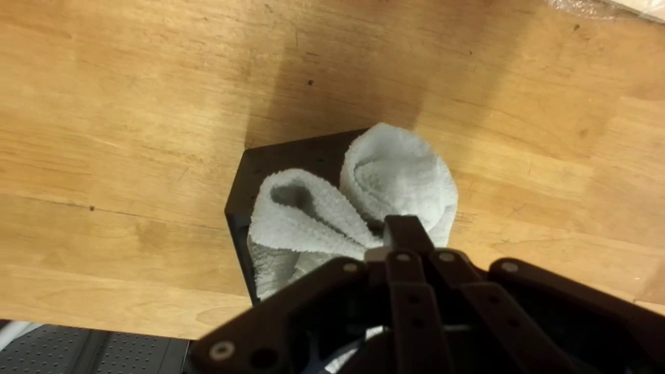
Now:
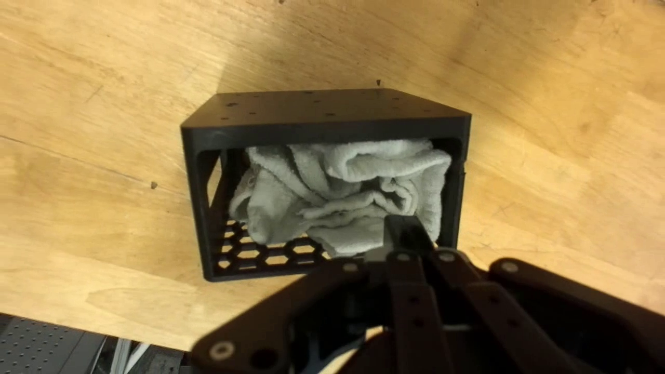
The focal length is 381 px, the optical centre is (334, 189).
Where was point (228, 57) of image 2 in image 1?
[274, 131]
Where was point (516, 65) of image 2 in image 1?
[512, 94]
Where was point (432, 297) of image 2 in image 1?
on the gripper
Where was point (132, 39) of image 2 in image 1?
[204, 132]
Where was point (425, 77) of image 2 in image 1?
[434, 117]
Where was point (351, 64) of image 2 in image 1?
[371, 119]
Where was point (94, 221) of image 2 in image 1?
[194, 262]
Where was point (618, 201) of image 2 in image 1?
[624, 188]
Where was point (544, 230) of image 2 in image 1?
[557, 221]
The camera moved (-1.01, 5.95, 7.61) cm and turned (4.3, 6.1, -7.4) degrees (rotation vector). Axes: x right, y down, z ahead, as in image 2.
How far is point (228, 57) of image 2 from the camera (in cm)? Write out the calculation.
In image 1: (274, 131)
Lens distortion: small
Corrected for the turn = (274, 131) rotated by (-4.3, -6.1, 7.4) degrees = (239, 149)
Parallax in y = 149 - 57 = 92 px
Pixels from centre = 149 - 189 = -40 px
Depth = (focal length · move down - pixels from centre · move ahead) / parallax = (381 · 5.95 - (-40) · 7.61) / 92 = (2266.95 - (-304.4)) / 92 = 2571.35 / 92 = 27.9 cm
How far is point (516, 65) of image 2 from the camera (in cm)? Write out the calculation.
In image 1: (512, 94)
Lens distortion: small
Corrected for the turn = (512, 94) rotated by (-4.3, -6.1, 7.4) degrees = (471, 147)
Parallax in y = 147 - 65 = 82 px
Pixels from centre = 147 - 189 = -42 px
Depth = (focal length · move down - pixels from centre · move ahead) / parallax = (381 · 5.95 - (-42) · 7.61) / 82 = (2266.95 - (-319.62)) / 82 = 2586.57 / 82 = 31.5 cm
